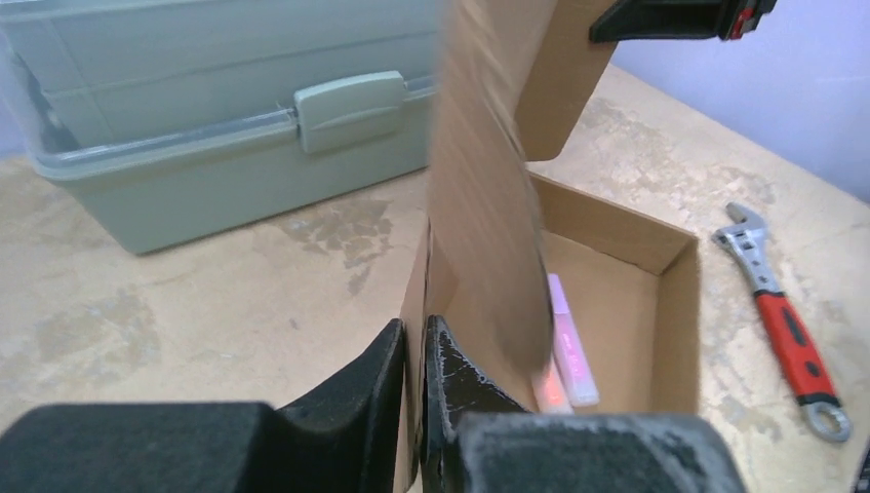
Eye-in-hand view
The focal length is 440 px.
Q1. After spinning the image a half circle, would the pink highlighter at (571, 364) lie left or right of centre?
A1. Left.

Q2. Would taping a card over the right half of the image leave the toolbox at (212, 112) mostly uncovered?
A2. Yes.

